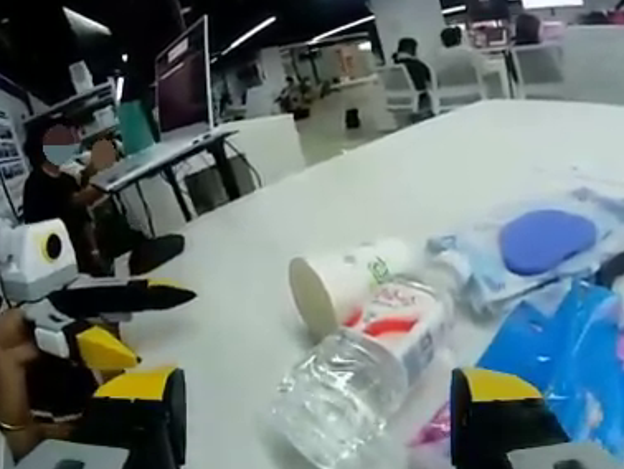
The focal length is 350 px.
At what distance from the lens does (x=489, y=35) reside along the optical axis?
117.04 inches

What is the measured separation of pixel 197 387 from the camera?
0.853 ft

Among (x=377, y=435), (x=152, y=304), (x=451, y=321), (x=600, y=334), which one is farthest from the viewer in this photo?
(x=152, y=304)

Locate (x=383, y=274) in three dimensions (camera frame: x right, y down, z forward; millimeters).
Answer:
(52, 29, 248)

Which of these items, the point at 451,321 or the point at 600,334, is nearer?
the point at 600,334

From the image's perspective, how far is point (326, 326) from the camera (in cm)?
24.6

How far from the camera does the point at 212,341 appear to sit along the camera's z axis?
1.025 ft

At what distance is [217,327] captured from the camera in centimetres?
33.1

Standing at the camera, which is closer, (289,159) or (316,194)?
(316,194)

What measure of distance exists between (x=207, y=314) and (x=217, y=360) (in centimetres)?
8.2

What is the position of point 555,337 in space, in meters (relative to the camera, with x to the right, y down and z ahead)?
(0.140, 0.062, 0.160)

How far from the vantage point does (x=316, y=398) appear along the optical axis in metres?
0.17

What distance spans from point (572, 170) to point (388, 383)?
45.1 centimetres

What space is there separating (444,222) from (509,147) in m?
0.30

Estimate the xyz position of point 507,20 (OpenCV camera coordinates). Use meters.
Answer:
(2.025, -2.178, 2.687)

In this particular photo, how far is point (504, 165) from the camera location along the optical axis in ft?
1.63

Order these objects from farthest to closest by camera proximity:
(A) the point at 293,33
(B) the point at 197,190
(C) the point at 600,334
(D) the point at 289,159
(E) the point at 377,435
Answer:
(A) the point at 293,33
(D) the point at 289,159
(B) the point at 197,190
(E) the point at 377,435
(C) the point at 600,334

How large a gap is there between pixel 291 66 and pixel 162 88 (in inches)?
178.73

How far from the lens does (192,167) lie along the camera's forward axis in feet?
5.90

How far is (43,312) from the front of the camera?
22.0 centimetres

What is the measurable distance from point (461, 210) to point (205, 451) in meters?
0.38

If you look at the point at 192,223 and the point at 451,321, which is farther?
the point at 192,223

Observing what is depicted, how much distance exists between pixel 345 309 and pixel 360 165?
50.9 centimetres
